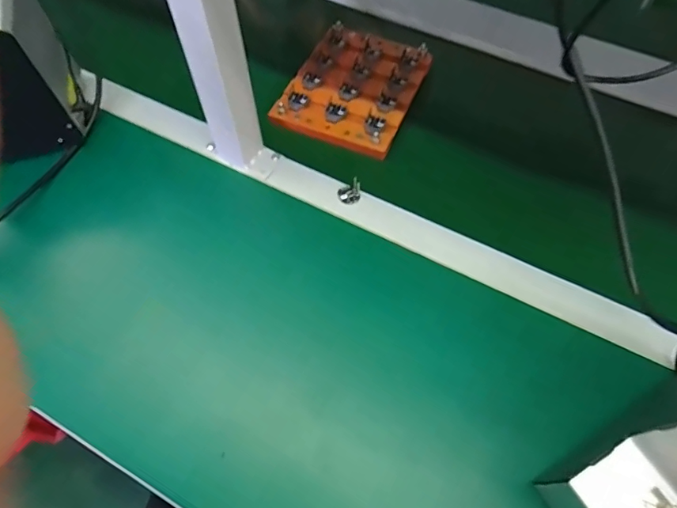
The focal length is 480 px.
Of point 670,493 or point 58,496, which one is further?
point 58,496

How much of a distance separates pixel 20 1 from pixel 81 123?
126mm

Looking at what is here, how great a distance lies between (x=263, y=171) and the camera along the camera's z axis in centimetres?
53.0

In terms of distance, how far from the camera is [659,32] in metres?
0.734

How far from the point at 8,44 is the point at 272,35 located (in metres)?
1.268

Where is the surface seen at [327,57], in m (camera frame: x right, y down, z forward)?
(-0.015, -0.250, 0.605)

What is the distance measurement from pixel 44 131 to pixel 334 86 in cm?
32.3

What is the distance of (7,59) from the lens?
418 millimetres

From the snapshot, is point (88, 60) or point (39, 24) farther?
point (88, 60)

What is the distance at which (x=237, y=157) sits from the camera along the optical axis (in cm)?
52.9

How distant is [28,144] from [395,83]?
0.413 meters

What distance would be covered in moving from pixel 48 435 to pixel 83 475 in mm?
110

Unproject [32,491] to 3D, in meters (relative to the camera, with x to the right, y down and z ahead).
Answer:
(-0.616, 0.478, 0.955)

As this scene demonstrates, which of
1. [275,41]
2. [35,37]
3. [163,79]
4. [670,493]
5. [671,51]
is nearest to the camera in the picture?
[670,493]

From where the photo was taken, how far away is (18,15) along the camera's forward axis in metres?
0.438

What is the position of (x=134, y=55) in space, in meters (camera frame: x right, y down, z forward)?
(-0.356, -0.347, 0.831)

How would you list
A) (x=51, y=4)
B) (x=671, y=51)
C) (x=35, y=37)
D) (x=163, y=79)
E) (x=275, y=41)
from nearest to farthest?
(x=35, y=37) < (x=51, y=4) < (x=671, y=51) < (x=163, y=79) < (x=275, y=41)

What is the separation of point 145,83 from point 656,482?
0.931 meters

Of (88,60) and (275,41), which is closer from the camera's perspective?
(88,60)

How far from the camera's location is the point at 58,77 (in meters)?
0.487

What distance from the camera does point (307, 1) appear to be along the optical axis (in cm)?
155.2

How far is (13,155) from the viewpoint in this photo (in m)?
0.478

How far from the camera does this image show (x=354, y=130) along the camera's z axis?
1.814 feet
